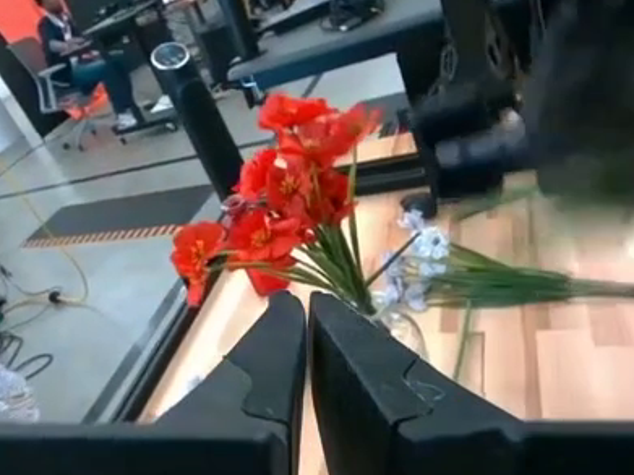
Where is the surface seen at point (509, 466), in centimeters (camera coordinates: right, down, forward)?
(1.3, 1.6, 3.8)

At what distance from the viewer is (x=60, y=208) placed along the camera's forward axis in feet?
12.333

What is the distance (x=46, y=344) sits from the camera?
2.374 m

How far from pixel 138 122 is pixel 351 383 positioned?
4.754 metres

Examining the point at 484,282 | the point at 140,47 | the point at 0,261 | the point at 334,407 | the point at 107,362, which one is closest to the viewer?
the point at 334,407

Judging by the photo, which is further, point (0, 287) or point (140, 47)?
point (140, 47)

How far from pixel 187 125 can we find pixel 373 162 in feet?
3.341

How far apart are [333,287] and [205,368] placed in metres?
0.298

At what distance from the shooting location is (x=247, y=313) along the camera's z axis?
0.666m

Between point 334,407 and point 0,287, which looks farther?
point 0,287

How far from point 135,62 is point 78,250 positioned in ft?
7.049

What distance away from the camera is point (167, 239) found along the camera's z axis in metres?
2.829

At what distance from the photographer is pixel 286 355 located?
0.076 metres

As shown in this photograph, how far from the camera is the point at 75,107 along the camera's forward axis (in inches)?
201.07

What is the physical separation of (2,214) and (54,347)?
7.569ft

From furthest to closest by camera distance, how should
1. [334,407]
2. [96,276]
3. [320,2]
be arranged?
[96,276] → [320,2] → [334,407]

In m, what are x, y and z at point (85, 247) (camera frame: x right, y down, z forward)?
(-1.426, 0.061, 3.086)

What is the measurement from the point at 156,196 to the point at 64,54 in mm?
2312

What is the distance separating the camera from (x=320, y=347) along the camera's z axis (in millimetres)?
89

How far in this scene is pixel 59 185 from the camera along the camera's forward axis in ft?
13.778

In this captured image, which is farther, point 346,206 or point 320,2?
point 320,2

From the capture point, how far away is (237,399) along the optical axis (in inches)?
2.47

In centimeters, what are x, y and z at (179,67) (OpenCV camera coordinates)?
(-42.8, -52.7, 157.1)
